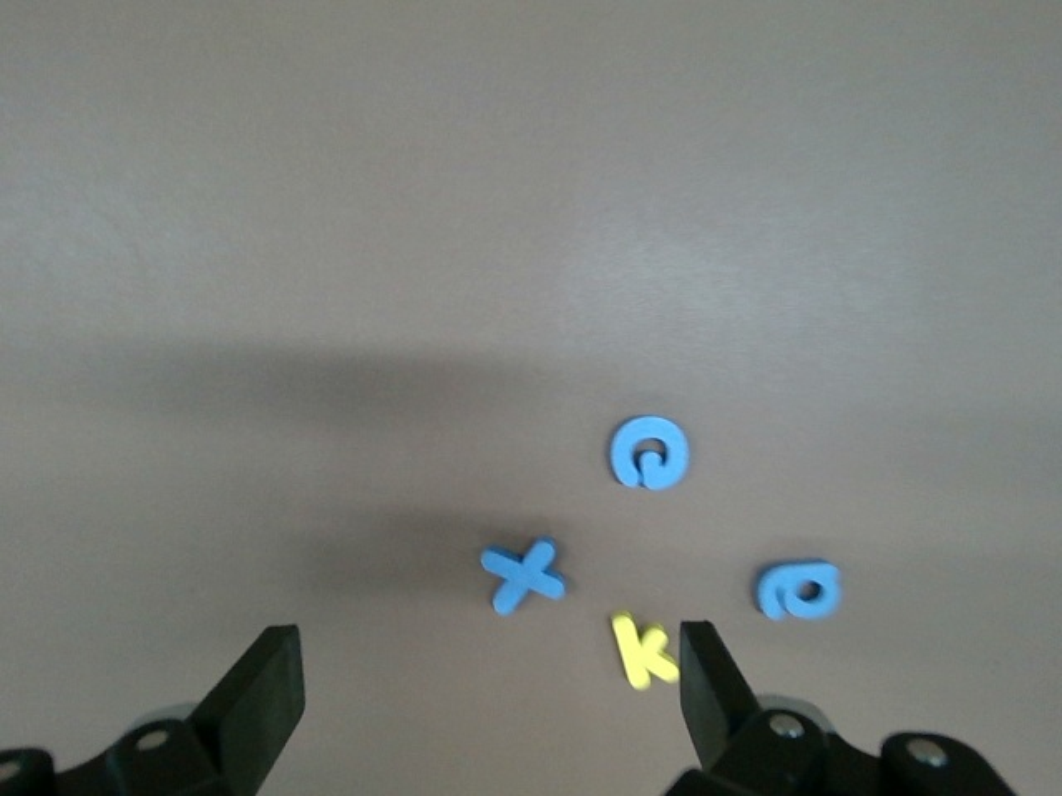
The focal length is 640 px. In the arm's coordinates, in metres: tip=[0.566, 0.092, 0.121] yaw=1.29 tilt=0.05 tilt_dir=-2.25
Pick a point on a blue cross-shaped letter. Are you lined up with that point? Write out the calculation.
Blue cross-shaped letter: at (525, 572)
Spot straight below the gripper: (518, 513)
Error right in the picture ≈ 0.003 m
Error up in the picture ≈ -0.024 m
Picture right, in the arm's axes = (cos(yaw), sin(yaw)) = (cos(1.29), sin(1.29)) = (0.277, 0.961)
Picture up, in the arm's axes = (-sin(yaw), cos(yaw)) = (-0.961, 0.277)
Move = error right × picture right + error up × picture up = 0.003 × (0.277, 0.961) + (-0.024) × (-0.961, 0.277) = (0.024, -0.004) m
Target = tip + move = (0.566, 0.092) + (0.024, -0.004) = (0.590, 0.088) m
Length of the move = √(0.024² + (-0.004)²) = 0.024 m
Lined up (within 0.02 m)? 0.024 ≥ 0.02, so no
